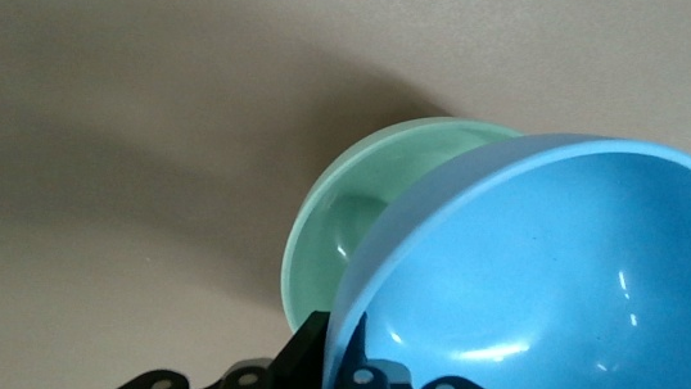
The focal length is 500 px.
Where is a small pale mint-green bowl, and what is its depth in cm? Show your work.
Position in the image: (380, 164)
Opposite edges: (282, 281), (459, 118)
Size in pixels = sqrt((459 - 282)**2 + (281 - 118)**2) = 241 px
Physical size ~ 9.7 cm
Distance from the camera = focal length * physical size / size in pixels = 500 * 9.7 / 241 = 20.1 cm
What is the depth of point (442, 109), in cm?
24.0
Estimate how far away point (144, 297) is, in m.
0.249
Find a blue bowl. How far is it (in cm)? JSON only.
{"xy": [569, 272], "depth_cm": 16.3}
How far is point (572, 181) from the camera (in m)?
0.148
